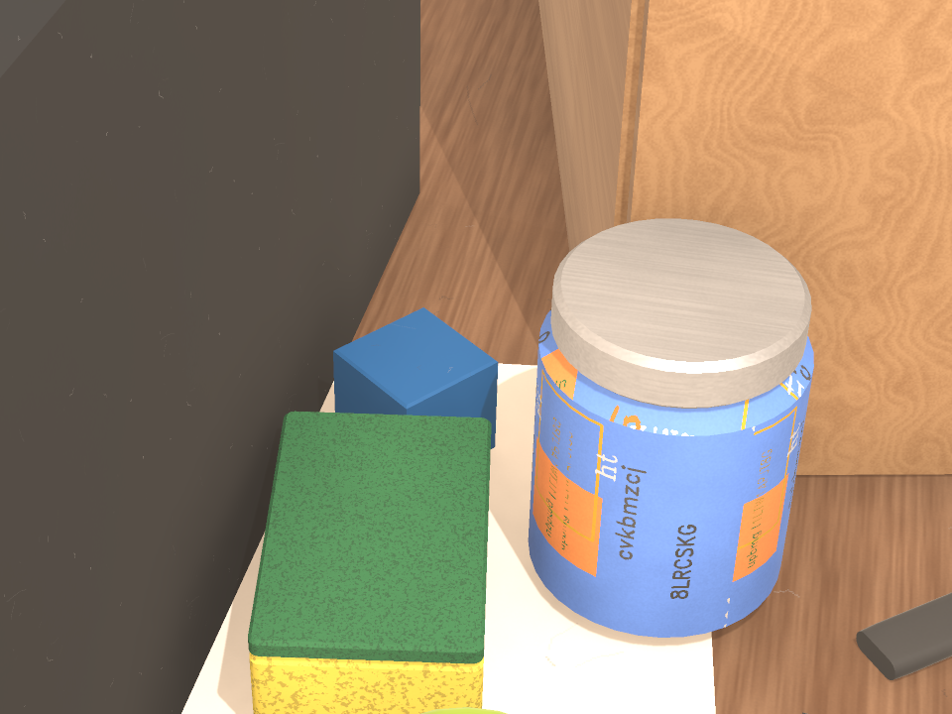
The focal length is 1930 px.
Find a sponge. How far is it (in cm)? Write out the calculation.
Position in the image: (373, 566)
Edge pixels: (260, 561), (486, 569)
Apparent span = √((486 − 260)² + (569 − 561)²) = 226 px
Physical span ≈ 6.0 cm
Depth = focal length × physical span / apparent span = 1930 × 6.0 / 226 = 51.2 cm
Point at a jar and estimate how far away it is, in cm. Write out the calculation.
Position in the image: (668, 425)
Edge pixels: (630, 632), (698, 221)
Apparent span = √((698 − 630)² + (632 − 221)²) = 417 px
Physical span ≈ 11.5 cm
Depth = focal length × physical span / apparent span = 1930 × 11.5 / 417 = 53.2 cm
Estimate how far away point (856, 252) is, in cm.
54.3
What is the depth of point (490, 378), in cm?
58.1
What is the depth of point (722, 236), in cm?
52.1
